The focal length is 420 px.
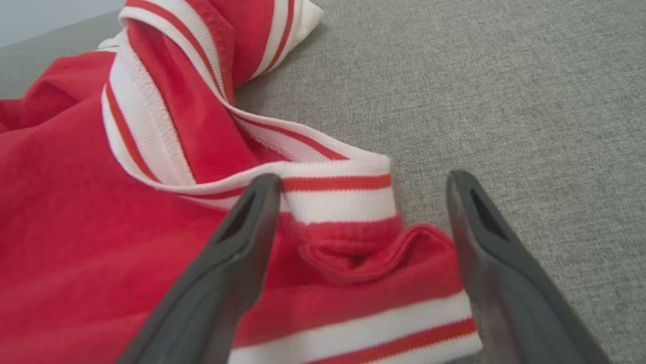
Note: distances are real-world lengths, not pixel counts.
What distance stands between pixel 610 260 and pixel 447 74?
0.094 metres

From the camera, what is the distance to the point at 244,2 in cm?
18.1

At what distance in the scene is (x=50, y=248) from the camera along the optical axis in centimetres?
15.7

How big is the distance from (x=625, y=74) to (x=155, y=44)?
0.576 feet

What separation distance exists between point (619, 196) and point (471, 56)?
0.276ft

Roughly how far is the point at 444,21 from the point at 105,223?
0.167 meters

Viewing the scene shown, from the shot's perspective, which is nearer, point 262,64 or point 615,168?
point 615,168

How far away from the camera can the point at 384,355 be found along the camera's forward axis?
107 mm

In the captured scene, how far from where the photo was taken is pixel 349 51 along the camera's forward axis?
20.0cm

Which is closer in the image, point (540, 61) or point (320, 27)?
point (540, 61)

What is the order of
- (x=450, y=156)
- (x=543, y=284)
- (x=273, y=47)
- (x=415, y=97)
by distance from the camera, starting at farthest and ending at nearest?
(x=273, y=47) > (x=415, y=97) > (x=450, y=156) > (x=543, y=284)

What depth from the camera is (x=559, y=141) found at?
0.441 ft

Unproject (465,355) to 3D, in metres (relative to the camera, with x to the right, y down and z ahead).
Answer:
(0.037, 0.045, 0.108)

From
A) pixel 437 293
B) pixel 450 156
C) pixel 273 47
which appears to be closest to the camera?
pixel 437 293

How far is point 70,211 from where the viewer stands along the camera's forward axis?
160 mm

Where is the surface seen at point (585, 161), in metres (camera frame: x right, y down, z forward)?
(0.086, -0.006, 0.127)

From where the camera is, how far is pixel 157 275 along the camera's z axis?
13.6 centimetres

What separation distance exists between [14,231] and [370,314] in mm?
132

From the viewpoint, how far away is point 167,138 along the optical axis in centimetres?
14.4

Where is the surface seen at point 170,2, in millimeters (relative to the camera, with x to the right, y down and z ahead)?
(-55, -65, 153)

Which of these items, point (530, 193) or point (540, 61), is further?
point (540, 61)

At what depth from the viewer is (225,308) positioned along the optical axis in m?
0.079

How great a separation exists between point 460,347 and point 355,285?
1.19 inches
